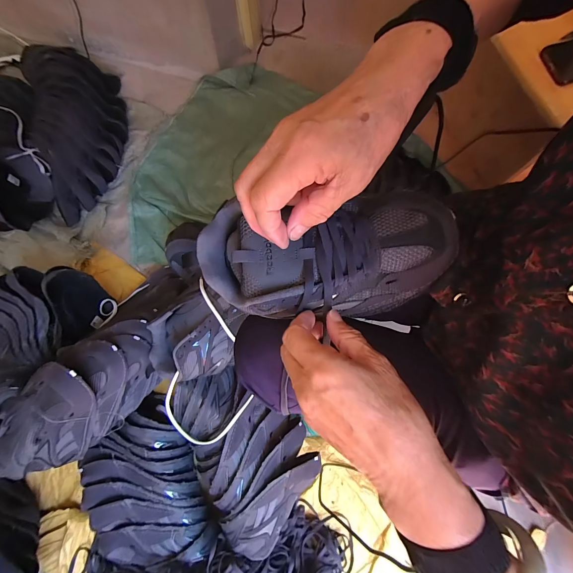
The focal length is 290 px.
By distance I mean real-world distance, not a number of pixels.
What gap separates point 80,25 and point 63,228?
2.157 ft

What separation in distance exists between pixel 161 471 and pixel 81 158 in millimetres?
742

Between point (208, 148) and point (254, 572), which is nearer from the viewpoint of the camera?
point (254, 572)

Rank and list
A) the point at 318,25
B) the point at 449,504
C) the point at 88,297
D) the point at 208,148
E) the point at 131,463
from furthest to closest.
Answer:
1. the point at 318,25
2. the point at 208,148
3. the point at 88,297
4. the point at 131,463
5. the point at 449,504

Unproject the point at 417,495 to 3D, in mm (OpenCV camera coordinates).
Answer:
(78, 124, 171)

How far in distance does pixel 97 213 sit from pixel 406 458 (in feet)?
3.134

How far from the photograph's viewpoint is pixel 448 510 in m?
0.167

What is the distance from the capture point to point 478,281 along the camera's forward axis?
26.0cm

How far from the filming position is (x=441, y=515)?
0.166m

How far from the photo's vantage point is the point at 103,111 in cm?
82.6

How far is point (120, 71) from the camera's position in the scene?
0.986 m

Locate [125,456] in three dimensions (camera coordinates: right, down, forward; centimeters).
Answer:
(-31.4, 33.3, 56.2)

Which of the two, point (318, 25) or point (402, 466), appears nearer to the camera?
point (402, 466)

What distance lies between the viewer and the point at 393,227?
0.851 feet

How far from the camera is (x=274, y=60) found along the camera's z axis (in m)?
1.020

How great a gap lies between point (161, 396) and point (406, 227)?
693 mm

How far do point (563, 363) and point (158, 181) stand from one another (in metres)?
0.937

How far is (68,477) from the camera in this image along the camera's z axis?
2.225 feet

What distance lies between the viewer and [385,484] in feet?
0.605

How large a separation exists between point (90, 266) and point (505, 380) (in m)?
0.908

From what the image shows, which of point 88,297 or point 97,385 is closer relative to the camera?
point 97,385

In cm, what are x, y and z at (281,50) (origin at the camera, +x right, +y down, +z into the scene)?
(-1.7, -83.0, 100.9)

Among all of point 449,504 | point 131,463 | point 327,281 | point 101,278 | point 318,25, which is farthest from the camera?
point 318,25
